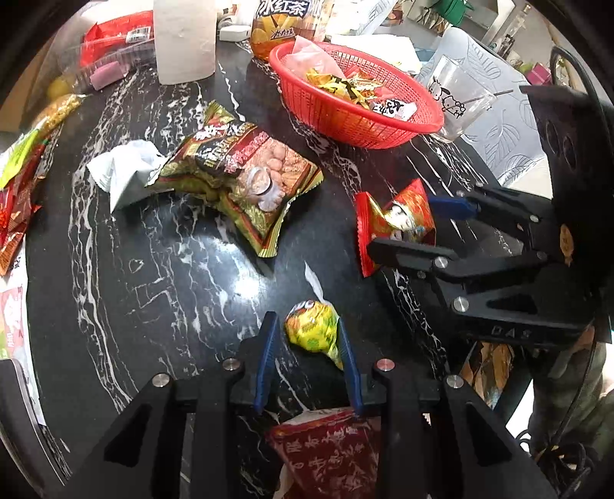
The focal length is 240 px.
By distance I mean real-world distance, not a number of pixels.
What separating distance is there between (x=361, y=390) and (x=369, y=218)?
10.3 cm

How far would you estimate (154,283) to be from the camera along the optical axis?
0.392 feet

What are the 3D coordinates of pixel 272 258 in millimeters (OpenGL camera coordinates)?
(-21, 1, -142)

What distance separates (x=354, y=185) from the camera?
0.589 ft

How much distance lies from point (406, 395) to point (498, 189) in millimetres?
167

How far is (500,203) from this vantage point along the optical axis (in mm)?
117

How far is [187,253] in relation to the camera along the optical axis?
13.1 centimetres

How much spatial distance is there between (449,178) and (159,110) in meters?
0.327

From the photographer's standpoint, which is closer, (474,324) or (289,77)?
(474,324)

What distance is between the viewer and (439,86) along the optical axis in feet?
0.619

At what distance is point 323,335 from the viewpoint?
0.106m

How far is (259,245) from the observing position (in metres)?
0.121

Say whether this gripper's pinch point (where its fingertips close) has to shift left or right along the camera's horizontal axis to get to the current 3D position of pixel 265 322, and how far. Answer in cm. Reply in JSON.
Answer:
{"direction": "left", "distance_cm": 1.9}

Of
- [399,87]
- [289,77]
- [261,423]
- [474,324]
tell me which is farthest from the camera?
[399,87]

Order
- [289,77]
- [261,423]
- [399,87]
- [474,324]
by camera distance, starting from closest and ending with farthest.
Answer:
[474,324] < [261,423] < [289,77] < [399,87]

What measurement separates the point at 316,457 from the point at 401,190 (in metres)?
0.202

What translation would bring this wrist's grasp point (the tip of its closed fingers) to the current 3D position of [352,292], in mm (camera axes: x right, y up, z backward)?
(29, 14, -15)

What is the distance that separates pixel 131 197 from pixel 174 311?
0.266ft

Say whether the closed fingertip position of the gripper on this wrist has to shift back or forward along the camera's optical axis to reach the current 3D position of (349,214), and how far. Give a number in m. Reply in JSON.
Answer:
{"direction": "forward", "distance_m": 0.037}

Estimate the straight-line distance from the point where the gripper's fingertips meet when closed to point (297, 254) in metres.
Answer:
0.042

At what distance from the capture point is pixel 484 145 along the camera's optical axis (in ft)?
1.346

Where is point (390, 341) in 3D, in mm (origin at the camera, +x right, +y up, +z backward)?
(54, -53, -139)

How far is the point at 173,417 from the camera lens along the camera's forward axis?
0.052 metres

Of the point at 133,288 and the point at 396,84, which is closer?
the point at 133,288

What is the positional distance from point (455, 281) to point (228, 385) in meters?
0.104

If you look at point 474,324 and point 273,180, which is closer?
point 474,324

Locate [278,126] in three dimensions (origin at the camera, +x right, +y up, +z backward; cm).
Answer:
(-2.5, 12.2, -19.0)
